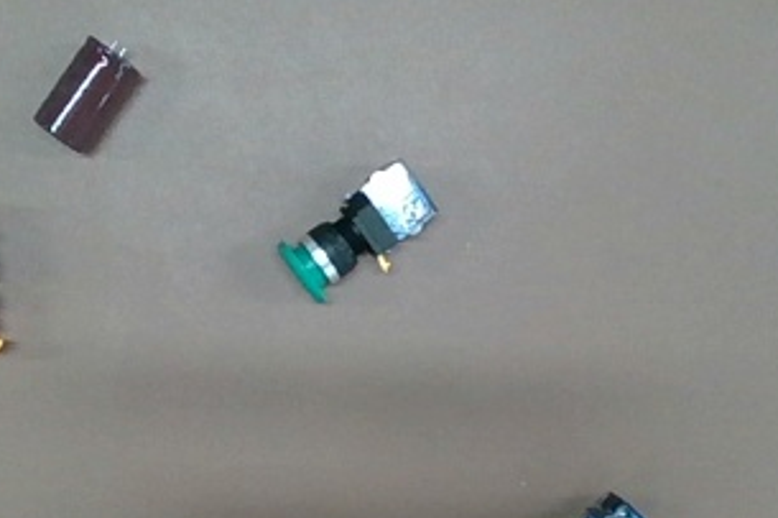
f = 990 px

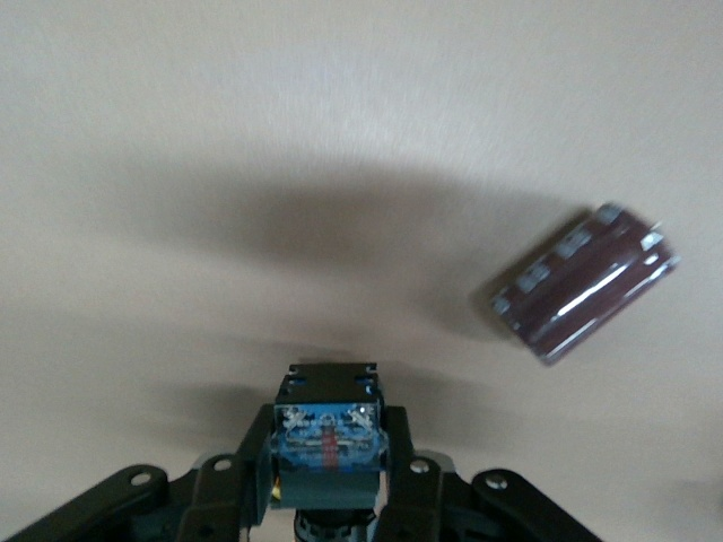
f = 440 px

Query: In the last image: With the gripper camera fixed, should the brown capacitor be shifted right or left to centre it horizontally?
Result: left
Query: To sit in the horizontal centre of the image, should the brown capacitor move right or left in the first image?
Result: right
